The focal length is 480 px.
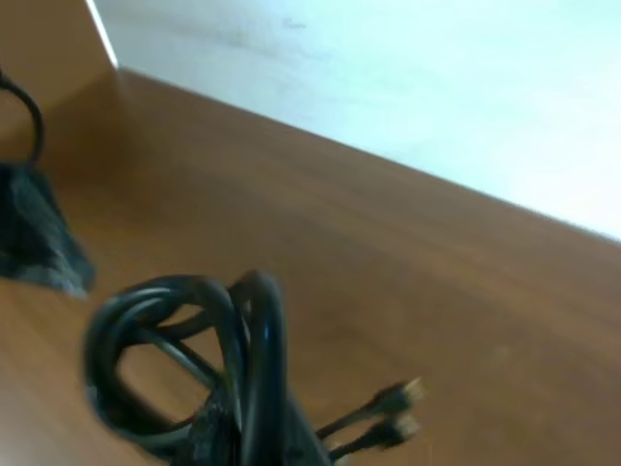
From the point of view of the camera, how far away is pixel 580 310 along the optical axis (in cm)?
50.7

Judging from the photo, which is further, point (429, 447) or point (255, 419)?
point (429, 447)

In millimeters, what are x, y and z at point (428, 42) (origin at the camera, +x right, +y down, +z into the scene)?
(127, -209, 546)

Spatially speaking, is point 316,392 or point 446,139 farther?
point 446,139

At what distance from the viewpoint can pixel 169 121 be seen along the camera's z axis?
832mm

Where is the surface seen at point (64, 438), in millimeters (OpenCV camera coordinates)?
(-246, 206, 457)

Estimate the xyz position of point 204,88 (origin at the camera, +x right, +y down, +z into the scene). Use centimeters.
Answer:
(-19.2, -26.0, 85.8)

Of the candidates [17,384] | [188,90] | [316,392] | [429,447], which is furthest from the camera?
[188,90]

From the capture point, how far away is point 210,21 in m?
0.74

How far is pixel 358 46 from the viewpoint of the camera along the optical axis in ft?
1.98

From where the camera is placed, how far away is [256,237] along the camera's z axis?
2.032 ft

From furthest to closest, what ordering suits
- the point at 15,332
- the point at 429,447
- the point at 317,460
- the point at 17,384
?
the point at 15,332
the point at 17,384
the point at 429,447
the point at 317,460

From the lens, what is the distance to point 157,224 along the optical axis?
0.65m

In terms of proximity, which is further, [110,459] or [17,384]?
[17,384]

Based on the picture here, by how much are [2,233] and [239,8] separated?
0.54 meters

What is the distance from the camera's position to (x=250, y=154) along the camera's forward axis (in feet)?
2.43

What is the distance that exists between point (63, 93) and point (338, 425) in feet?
2.82

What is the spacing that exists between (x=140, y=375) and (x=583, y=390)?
1.389 feet

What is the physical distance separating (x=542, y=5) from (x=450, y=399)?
366mm

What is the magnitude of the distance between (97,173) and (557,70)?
64.0cm

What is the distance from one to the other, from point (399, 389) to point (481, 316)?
4.70 inches

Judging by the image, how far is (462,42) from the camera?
0.52 m

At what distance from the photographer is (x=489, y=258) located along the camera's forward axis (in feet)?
1.84
